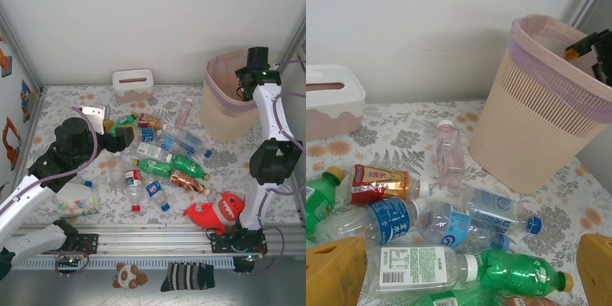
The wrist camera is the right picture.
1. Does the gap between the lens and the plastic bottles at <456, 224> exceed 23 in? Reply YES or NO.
NO
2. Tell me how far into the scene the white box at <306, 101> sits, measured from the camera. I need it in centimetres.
That's 45.7 cm.
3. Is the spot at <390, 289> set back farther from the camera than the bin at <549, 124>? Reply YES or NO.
NO
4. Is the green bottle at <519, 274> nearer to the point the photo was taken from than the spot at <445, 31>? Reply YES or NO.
YES
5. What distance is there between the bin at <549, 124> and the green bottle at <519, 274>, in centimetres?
About 25.2 cm apart.
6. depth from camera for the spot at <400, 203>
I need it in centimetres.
About 40.8 cm from the camera.
